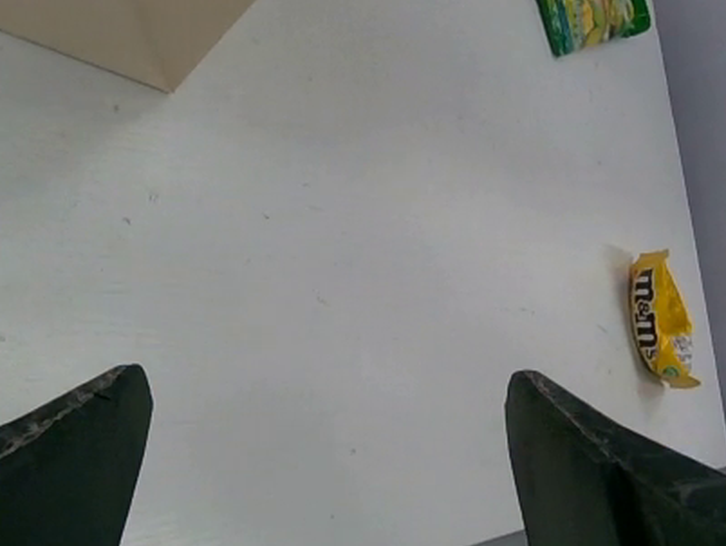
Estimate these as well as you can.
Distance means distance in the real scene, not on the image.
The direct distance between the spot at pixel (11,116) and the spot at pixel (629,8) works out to 62.2cm.
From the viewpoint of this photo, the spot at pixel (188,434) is 32.9cm away.
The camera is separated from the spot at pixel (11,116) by 30.4cm.
